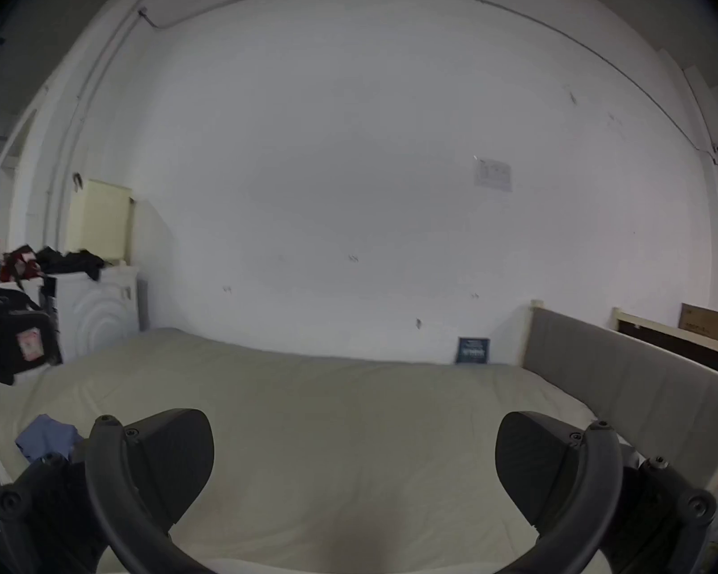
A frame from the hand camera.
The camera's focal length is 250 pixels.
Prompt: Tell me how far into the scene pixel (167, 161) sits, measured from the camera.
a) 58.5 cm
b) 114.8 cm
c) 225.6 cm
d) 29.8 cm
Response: b

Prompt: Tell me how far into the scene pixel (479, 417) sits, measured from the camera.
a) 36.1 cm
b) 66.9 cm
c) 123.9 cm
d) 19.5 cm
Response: b

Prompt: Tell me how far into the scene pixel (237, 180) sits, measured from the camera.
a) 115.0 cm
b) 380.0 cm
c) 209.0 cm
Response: a

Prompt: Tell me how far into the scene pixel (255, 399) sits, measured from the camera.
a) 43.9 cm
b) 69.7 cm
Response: b

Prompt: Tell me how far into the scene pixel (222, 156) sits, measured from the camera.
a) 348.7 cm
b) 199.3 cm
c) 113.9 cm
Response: c

